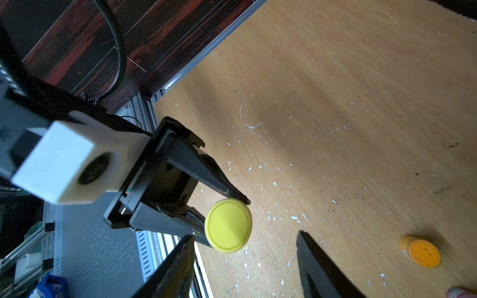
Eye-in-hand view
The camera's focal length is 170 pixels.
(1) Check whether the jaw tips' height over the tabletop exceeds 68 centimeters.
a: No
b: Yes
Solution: a
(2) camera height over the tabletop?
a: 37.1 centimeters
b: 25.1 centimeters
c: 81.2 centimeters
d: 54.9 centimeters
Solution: a
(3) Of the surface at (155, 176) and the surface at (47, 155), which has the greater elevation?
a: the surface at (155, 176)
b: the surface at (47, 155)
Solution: b
